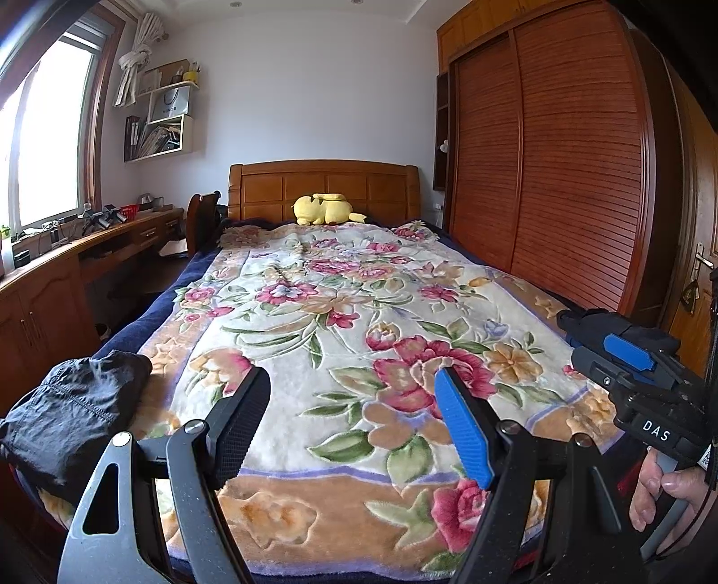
Input: From the camera's point of view, how much farther is the surface at (457, 226) than the surface at (540, 107)?
Output: 0.939 m.
Input: I'd like to know which is nearer the camera: the surface at (356, 64) or the surface at (370, 308).
Output: The surface at (370, 308).
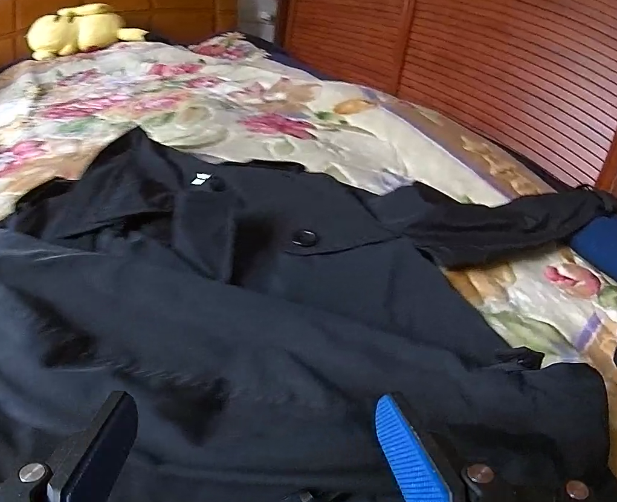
Input: I'd like to know which is nearer the camera: the surface at (153, 94) or the surface at (39, 158).
Output: The surface at (39, 158).
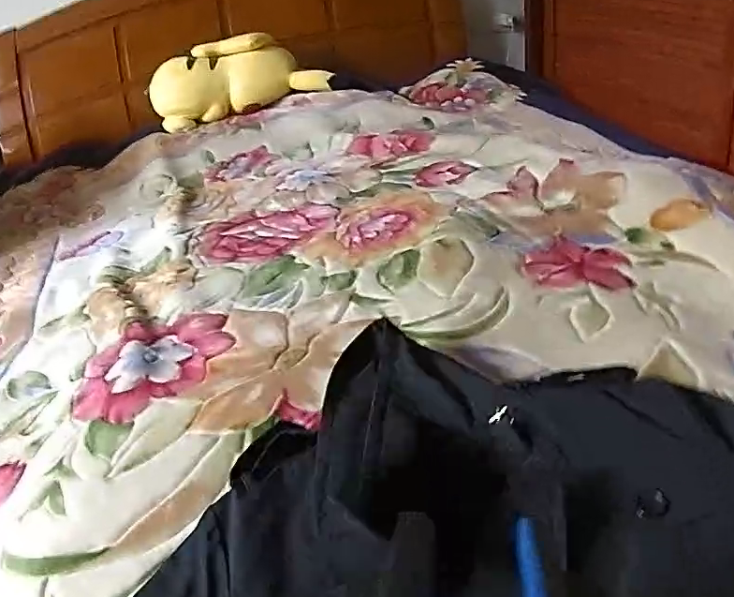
Input: I'd like to know which is nearer the camera: the surface at (204, 82) or the surface at (403, 60).
Output: The surface at (204, 82).
